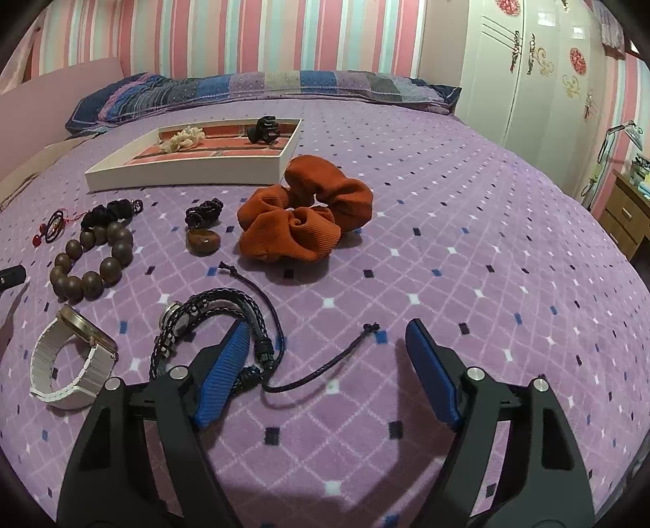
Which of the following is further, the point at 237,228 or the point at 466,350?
the point at 237,228

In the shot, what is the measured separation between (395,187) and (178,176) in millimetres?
256

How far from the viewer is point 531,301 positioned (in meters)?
0.144

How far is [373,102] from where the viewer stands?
98.2 centimetres

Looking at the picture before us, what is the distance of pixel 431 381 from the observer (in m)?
0.079

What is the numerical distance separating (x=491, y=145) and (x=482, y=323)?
781 millimetres

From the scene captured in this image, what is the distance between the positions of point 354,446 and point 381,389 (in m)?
0.030

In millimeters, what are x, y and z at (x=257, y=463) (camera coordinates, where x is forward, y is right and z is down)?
(75, -28, 84)

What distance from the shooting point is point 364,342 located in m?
0.123

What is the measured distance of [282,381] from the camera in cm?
10.5

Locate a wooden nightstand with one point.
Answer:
[626,211]

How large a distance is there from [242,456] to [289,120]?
1.587 feet

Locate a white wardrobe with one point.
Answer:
(540, 69)

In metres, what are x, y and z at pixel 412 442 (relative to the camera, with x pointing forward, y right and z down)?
(0.082, 0.038, 0.080)

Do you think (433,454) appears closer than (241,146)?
Yes

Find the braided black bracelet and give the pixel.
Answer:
(211, 325)

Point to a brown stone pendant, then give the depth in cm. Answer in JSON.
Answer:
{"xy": [203, 242], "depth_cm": 16.5}

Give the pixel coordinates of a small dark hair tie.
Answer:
(203, 213)

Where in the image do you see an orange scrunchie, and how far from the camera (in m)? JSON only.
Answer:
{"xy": [305, 215], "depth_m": 0.147}

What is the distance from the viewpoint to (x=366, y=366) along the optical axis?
11.2 cm

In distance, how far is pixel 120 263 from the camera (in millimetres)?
147

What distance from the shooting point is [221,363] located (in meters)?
0.080
